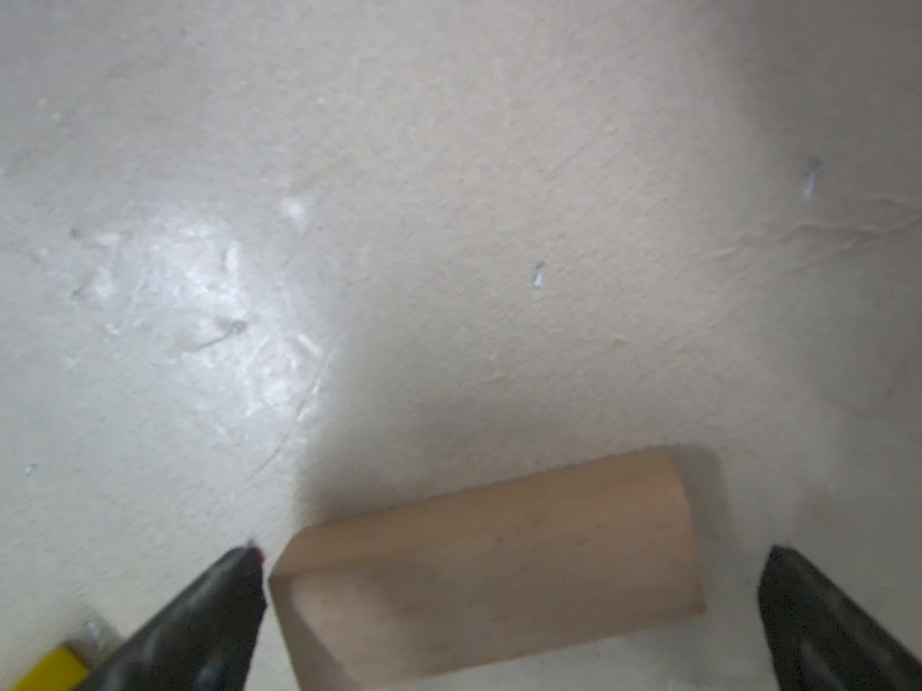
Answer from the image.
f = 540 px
1. how much do we shift the wrist sideways to center the fingers on the plank seen at (489,573)
In mm, please.
Left: 3mm
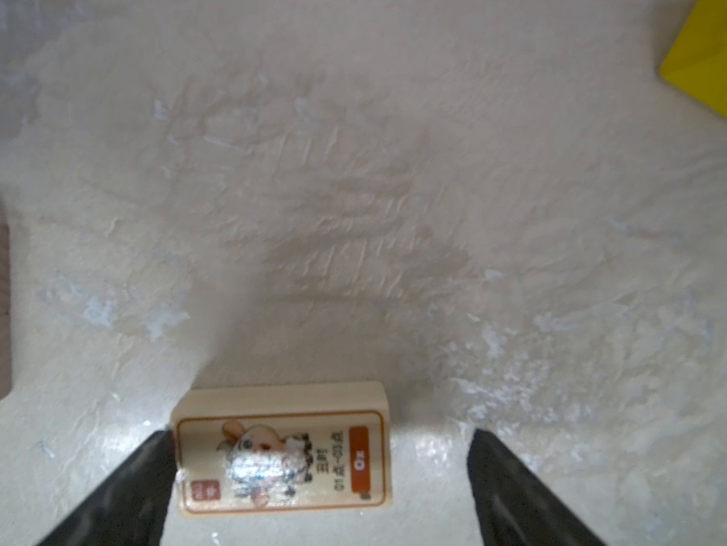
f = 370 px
2. how much do we shift the wrist sideways to center the fingers on the Ox plank seen at (281,450)
In mm, please.
Left: 10mm
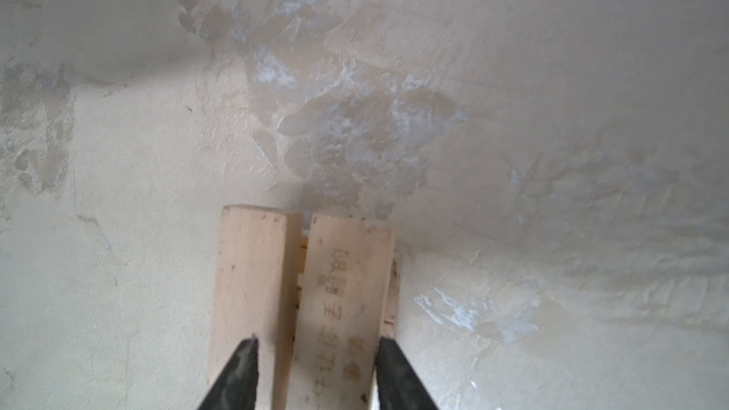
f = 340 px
3. how much do we shift the wrist sideways to center the fingers on the printed plank seen at (344,280)
In mm, please.
Right: 9mm
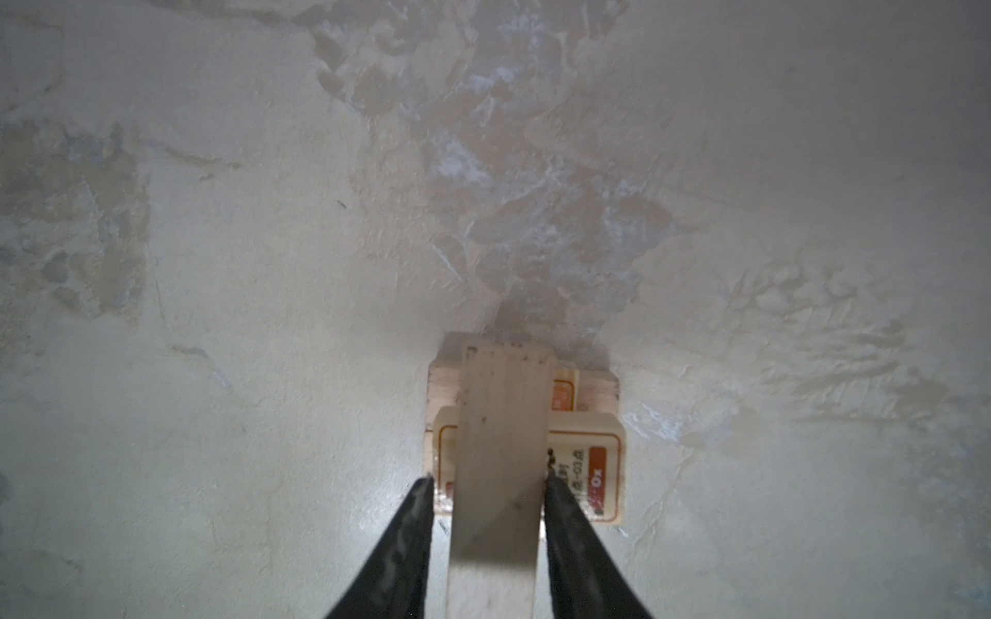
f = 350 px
4. how much do we shift the wrist sideways to center the fingers on the plain tan wooden plank seen at (500,419)
In mm, please.
Right: 4mm
